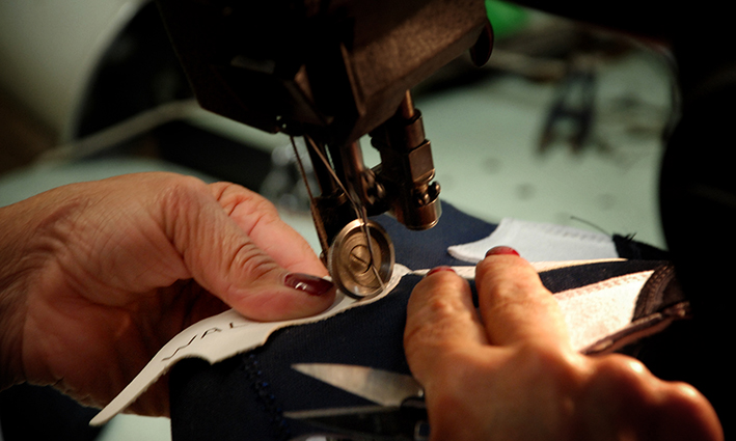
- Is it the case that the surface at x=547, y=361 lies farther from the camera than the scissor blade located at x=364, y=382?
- no
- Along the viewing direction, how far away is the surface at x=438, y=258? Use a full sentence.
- Looking through the camera, the surface at x=438, y=258 is about 12.3 inches away.
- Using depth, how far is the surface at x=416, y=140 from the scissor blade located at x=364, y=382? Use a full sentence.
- Measured in 3D, the distance from the surface at x=416, y=140 to the scissor blade located at x=364, y=382 is 3.3 inches.
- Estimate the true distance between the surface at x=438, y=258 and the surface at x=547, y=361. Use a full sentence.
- The distance from the surface at x=438, y=258 to the surface at x=547, y=361 is 4.4 inches.
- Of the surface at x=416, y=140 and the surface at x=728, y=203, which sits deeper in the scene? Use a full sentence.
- Given the surface at x=416, y=140 and the surface at x=728, y=203, the farther one from the lens is the surface at x=416, y=140.
